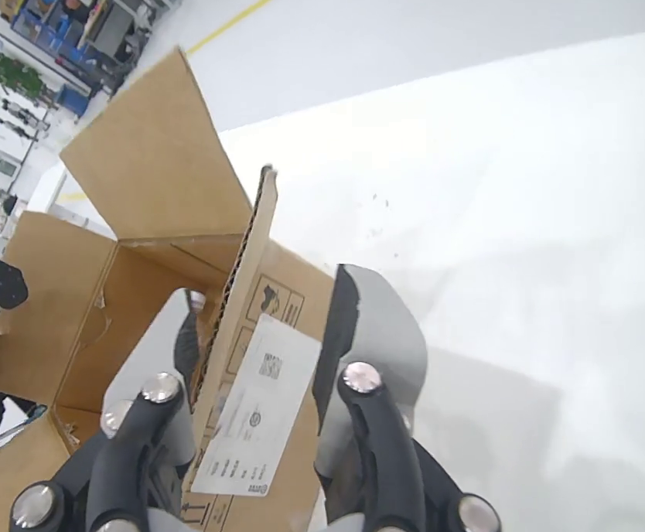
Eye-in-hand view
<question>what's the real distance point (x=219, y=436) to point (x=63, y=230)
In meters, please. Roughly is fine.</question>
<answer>About 0.34 meters.</answer>
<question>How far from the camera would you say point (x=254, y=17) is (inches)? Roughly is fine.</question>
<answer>About 101 inches.</answer>
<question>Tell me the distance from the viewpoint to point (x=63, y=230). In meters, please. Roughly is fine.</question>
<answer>About 0.41 meters.</answer>
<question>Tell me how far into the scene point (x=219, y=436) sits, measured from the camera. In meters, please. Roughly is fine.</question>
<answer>About 0.24 meters.</answer>
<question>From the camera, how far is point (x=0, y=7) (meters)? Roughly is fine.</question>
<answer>About 3.87 meters.</answer>
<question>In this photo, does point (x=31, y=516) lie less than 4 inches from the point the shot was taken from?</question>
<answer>Yes.</answer>
